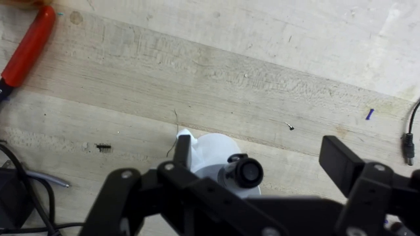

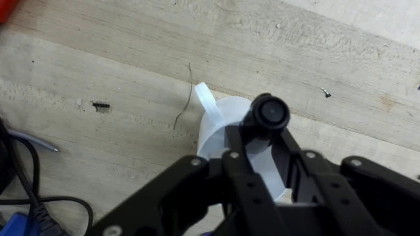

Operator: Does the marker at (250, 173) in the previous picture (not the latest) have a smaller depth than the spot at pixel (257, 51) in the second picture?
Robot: yep
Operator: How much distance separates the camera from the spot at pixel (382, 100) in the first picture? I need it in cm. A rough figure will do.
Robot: 28
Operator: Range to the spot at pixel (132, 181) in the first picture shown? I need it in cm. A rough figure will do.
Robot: 10
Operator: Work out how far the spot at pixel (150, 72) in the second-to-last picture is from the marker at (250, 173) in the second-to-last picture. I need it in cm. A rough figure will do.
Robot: 16
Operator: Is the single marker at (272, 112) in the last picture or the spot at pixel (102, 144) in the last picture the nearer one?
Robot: single marker at (272, 112) in the last picture
